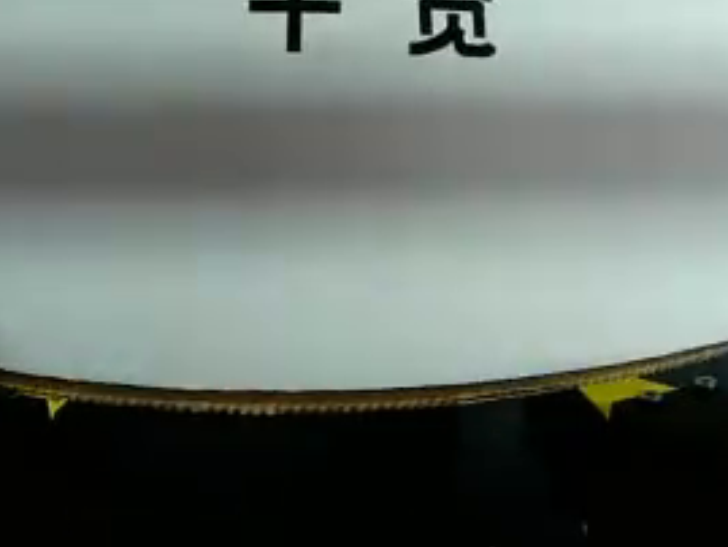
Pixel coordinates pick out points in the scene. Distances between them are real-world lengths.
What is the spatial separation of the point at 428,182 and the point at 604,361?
1.53 inches

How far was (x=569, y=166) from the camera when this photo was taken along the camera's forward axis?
8.1 cm

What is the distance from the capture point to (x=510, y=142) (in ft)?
0.260

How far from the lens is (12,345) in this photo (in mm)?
71

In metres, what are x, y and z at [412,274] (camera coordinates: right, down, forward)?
(0.007, 0.000, 0.078)

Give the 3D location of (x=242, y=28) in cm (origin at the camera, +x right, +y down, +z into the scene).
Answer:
(-1.7, -3.4, 7.4)

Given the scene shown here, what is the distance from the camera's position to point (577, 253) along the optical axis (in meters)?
0.082

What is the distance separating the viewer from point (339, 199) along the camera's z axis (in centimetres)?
7.7

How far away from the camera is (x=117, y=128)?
0.237 feet

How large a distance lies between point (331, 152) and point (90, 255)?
3.6 centimetres

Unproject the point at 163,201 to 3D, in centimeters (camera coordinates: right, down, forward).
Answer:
(-2.7, -0.9, 7.3)

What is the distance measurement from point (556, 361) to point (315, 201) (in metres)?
0.042

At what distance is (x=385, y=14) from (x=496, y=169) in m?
0.028

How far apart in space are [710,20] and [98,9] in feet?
0.357

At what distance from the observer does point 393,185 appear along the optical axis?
0.254 feet

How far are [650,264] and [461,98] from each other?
0.041 meters

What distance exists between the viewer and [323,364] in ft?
0.252

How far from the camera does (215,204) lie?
2.93 inches
